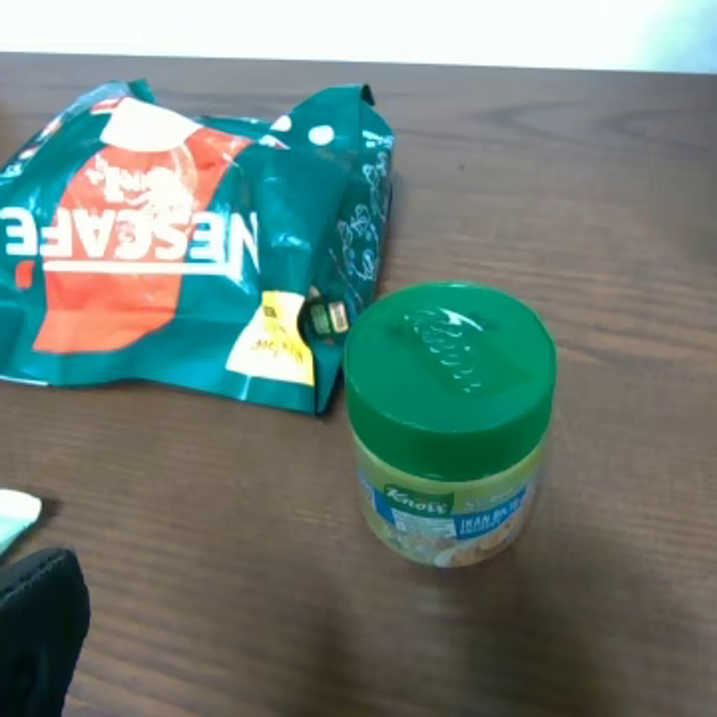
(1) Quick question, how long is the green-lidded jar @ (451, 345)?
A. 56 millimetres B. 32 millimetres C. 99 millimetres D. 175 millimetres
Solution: C
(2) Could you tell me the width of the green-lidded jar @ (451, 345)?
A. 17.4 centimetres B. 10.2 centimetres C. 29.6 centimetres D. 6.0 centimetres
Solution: D
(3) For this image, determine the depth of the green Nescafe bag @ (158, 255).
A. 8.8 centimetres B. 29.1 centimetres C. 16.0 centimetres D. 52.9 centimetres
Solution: B
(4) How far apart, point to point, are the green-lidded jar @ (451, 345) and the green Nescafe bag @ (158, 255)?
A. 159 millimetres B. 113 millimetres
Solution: A
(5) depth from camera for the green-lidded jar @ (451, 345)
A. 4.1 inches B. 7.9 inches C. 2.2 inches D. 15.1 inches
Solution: B
